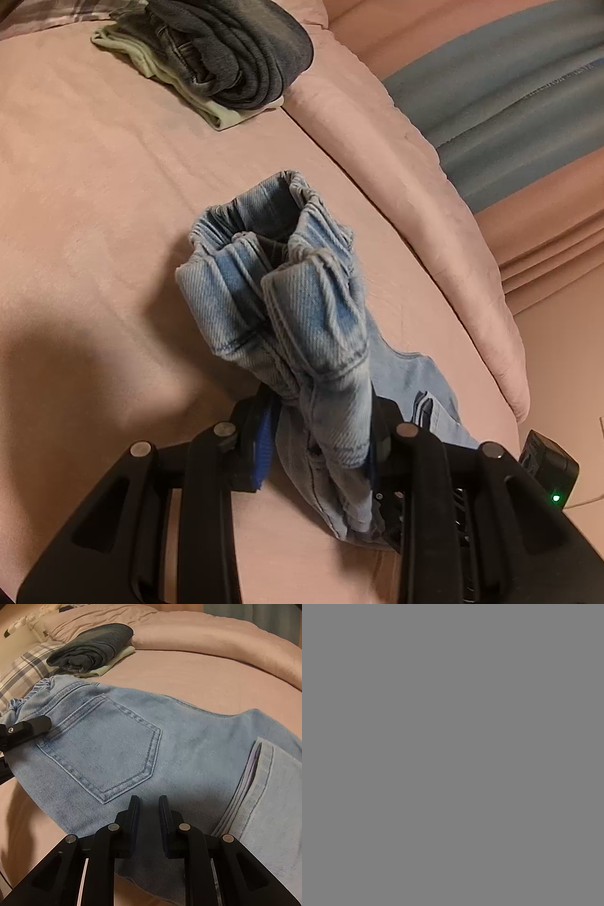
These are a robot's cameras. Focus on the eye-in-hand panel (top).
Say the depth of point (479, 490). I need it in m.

0.051m

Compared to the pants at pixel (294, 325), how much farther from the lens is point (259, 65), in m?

0.128m

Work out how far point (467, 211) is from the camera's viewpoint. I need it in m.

0.989m

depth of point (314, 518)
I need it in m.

0.149m

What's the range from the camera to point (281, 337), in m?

0.083m

